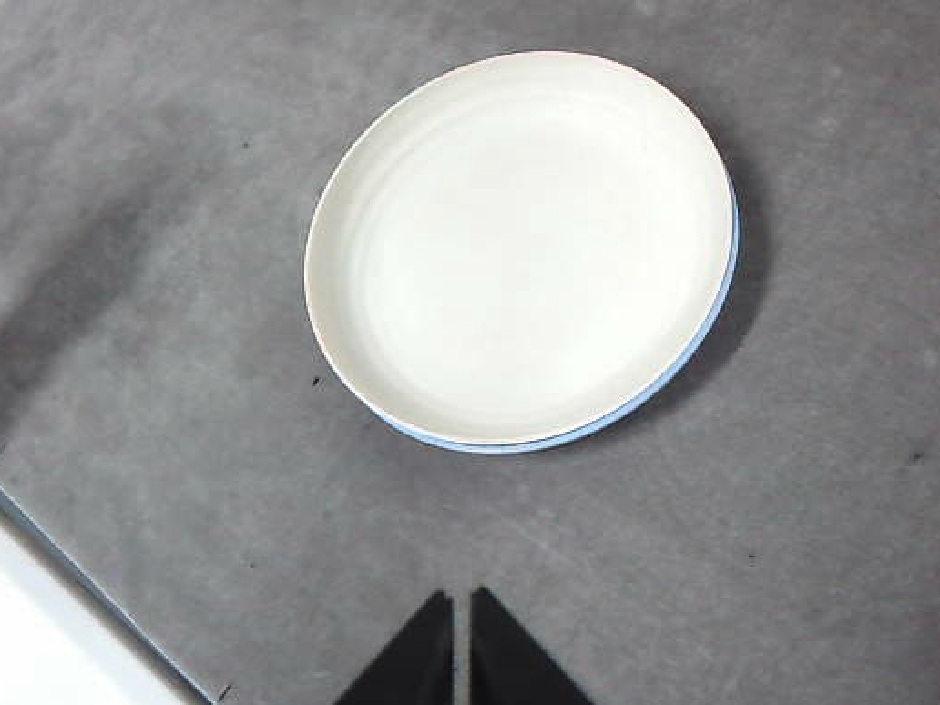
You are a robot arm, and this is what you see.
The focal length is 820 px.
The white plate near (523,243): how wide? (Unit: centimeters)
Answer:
20 centimeters
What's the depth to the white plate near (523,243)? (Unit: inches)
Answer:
16 inches
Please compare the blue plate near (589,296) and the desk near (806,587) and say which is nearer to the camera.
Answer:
the desk
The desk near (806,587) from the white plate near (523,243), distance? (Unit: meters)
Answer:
0.20 meters
